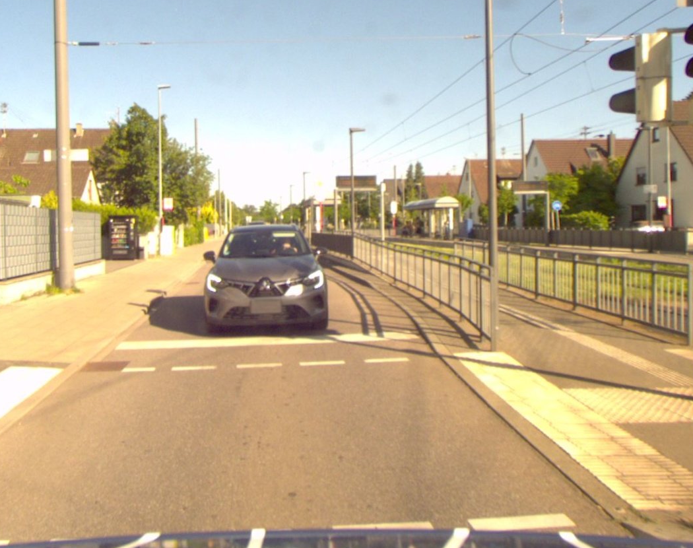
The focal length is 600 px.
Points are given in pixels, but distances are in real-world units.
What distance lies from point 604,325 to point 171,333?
6.68m

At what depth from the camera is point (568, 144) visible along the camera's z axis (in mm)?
63422

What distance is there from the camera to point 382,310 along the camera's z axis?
11551 millimetres

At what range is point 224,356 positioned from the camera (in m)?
7.83

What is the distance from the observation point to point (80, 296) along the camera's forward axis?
1276 cm

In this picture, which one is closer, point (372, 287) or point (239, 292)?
point (239, 292)

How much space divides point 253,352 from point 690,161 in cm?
4334

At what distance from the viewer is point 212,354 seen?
26.0 feet

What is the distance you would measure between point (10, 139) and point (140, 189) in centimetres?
1847

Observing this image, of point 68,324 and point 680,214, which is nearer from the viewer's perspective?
point 68,324

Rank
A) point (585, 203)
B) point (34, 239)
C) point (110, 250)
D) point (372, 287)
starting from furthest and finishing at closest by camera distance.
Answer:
point (585, 203) → point (110, 250) → point (372, 287) → point (34, 239)

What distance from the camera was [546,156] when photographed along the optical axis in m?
61.7

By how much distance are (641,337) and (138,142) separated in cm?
3655

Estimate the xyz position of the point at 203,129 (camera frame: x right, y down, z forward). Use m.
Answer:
(-12.79, -12.58, 50.36)

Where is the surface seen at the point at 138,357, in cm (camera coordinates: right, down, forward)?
(-281, 110, 772)

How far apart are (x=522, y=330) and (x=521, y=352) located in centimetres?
155

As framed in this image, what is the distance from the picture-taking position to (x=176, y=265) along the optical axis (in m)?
24.4

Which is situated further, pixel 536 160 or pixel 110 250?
pixel 536 160

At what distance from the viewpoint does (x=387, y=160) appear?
173 feet

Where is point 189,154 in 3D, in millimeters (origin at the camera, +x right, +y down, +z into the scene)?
(-10547, -7854, 37826)

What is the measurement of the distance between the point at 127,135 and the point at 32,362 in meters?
33.9

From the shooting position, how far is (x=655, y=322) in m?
8.43

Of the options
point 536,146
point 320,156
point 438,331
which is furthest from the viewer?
point 536,146
